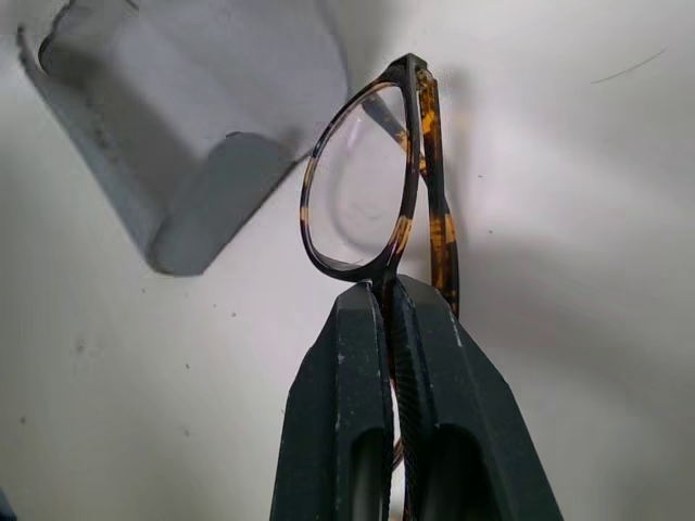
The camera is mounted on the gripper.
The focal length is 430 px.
depth to point (578, 265) = 0.108m.
depth to point (518, 179) = 0.120m.
depth to point (451, 243) = 0.115m.
depth to point (341, 264) = 0.124m.
depth to point (623, 406) = 0.096m.
depth to point (508, 234) = 0.117m.
